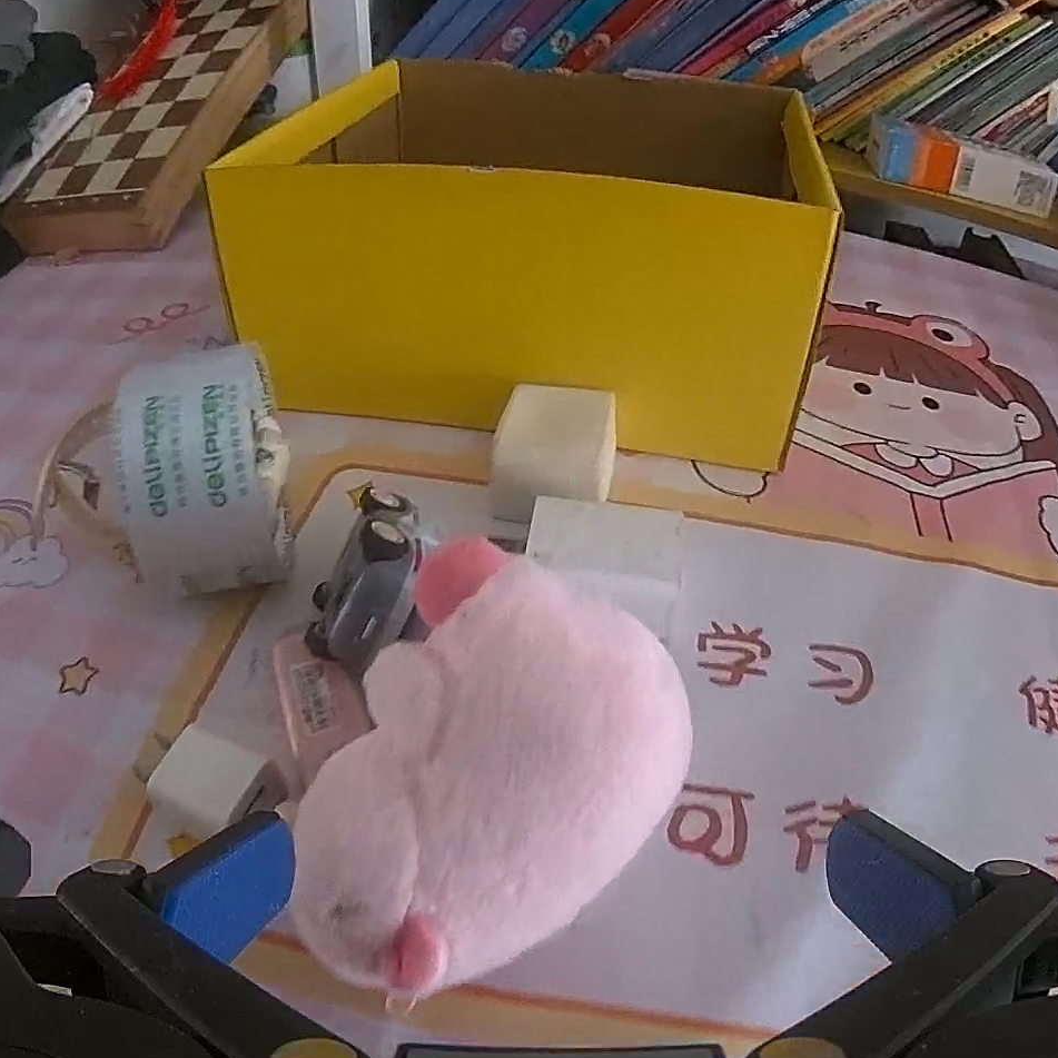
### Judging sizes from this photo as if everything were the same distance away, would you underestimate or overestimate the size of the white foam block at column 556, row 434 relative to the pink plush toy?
underestimate

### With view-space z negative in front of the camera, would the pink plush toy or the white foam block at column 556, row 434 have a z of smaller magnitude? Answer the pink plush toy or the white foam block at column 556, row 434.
the pink plush toy

